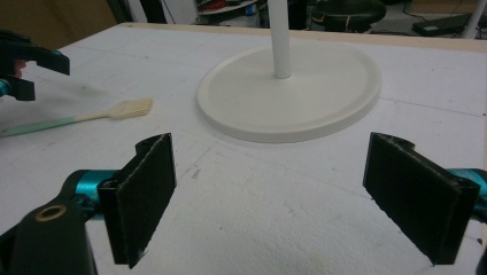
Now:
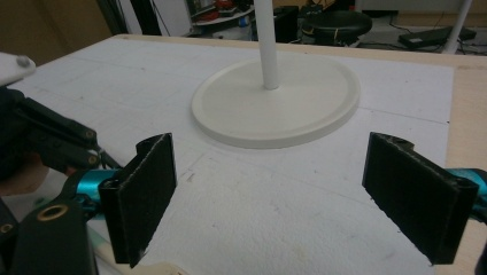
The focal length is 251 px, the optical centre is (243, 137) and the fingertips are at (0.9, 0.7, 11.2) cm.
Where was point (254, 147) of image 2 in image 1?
[265, 141]
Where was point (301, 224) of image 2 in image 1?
[319, 228]
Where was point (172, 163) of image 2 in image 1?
[172, 163]
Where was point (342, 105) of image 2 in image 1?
[362, 96]
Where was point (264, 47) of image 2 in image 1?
[276, 33]
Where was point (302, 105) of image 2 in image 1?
[318, 96]
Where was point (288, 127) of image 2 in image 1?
[303, 120]
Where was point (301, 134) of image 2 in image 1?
[317, 127]
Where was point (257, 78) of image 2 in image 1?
[268, 66]
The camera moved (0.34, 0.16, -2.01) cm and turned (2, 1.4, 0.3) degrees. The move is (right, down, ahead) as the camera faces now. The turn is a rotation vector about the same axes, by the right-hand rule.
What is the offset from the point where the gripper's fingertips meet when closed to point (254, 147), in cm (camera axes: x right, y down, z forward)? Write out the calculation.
Same point in image 1: (265, 141)
Lens distortion: small
Corrected for the turn = (265, 141) rotated by (-2, -1.4, -0.3) degrees = (259, 150)
Shift in x = 259 − 254 = 5 px, too small to triangulate
Estimated depth ≈ 24.6 cm
Right of the camera = (x − centre x) × depth / focal length = (254 − 243) × 24.6 / 251 = 1.1 cm
Down from the camera = (y − centre y) × depth / focal length = (147 − 137) × 24.6 / 251 = 1.0 cm
Offset = (right, down, depth) − fingertips = (1.1, 1.0, 24.6) − (0.9, 0.7, 11.2) = (0.2, 0.3, 13.4) cm
Between the fingers? no
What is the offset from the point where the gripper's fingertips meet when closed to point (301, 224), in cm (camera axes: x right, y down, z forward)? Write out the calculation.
Same point in image 1: (319, 228)
Lens distortion: small
Corrected for the turn = (319, 228) rotated by (-2, -1.4, -0.3) degrees = (314, 237)
Shift in x = 314 − 301 = 13 px
Pixels from centre = 314 − 243 = 71 px
Depth = (focal length × move right − pixels from centre × move ahead) / shift = (251 × 0.34 − 71 × (-2.01)) / 13 = (85.34 − (-142.71)) / 13 = 228.05 / 13 = 17.5 cm
Right of the camera = (x − centre x) × depth / focal length = (301 − 243) × 17.5 / 251 = 4.0 cm
Down from the camera = (y − centre y) × depth / focal length = (224 − 137) × 17.5 / 251 = 6.1 cm
Offset = (right, down, depth) − fingertips = (4.0, 6.1, 17.5) − (0.9, 0.7, 11.2) = (3.1, 5.4, 6.3) cm
Between the fingers? no
